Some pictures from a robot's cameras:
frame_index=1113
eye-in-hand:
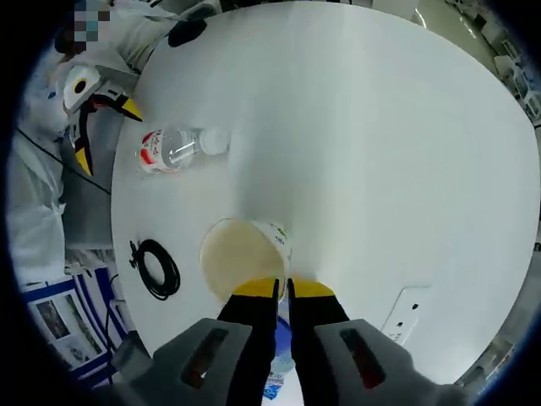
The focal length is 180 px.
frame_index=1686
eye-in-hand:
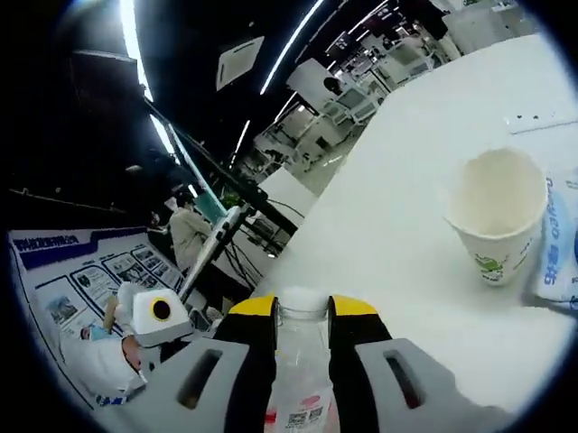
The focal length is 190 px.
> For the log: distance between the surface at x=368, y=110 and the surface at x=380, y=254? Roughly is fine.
265 cm.
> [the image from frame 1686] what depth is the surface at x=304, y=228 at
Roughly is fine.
44 cm.
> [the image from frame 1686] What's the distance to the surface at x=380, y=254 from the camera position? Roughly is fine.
21 cm.
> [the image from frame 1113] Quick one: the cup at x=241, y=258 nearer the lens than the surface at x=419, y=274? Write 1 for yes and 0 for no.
1
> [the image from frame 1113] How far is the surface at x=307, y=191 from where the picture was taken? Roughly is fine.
18 cm.
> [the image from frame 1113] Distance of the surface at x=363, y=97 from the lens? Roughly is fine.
17 cm.
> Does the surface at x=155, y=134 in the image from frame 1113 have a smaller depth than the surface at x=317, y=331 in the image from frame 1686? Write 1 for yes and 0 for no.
1
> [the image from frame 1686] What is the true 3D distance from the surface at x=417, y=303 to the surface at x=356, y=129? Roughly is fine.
397 cm.
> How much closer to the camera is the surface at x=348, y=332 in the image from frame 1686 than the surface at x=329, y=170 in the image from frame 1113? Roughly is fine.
11 cm.
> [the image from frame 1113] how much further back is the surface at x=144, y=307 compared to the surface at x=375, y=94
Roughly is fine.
10 cm.
